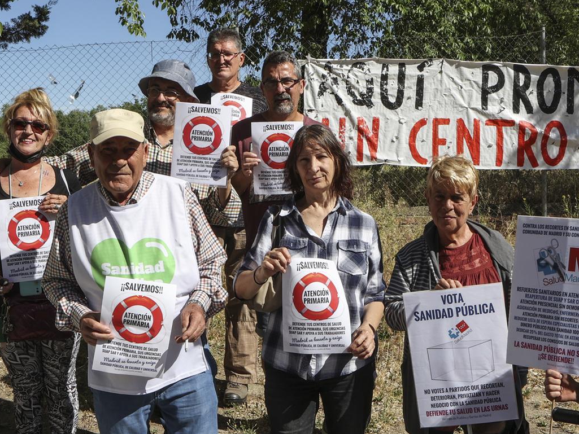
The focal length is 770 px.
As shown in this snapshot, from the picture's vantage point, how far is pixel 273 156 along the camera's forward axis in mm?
4019

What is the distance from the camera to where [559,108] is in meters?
7.52

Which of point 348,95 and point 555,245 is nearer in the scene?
point 555,245

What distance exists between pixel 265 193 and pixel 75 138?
20597 millimetres

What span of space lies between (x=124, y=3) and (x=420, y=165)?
5241 millimetres

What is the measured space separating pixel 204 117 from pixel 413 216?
5963 millimetres

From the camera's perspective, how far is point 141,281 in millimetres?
2865

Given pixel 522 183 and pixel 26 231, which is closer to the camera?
pixel 26 231

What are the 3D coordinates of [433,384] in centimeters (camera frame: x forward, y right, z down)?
(316, 59, 68)

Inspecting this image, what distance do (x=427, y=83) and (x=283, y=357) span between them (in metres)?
4.78

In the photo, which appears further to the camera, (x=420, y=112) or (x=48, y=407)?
(x=420, y=112)

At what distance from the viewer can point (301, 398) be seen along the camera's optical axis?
3.24m

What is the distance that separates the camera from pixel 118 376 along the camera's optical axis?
2.93 m

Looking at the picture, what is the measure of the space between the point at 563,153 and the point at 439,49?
6.97 meters

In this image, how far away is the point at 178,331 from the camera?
2967mm

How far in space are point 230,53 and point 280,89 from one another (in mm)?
605

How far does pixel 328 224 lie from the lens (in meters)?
3.25

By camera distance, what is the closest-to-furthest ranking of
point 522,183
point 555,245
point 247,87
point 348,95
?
point 555,245
point 247,87
point 348,95
point 522,183

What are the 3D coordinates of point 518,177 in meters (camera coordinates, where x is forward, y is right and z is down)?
(12.40, 3.69, -0.64)

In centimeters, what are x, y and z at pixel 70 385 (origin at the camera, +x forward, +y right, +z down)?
(394, -111, 85)

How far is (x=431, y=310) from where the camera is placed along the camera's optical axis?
3103 millimetres

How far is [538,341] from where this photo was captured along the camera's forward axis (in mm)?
2907

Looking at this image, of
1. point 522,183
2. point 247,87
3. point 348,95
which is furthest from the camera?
point 522,183
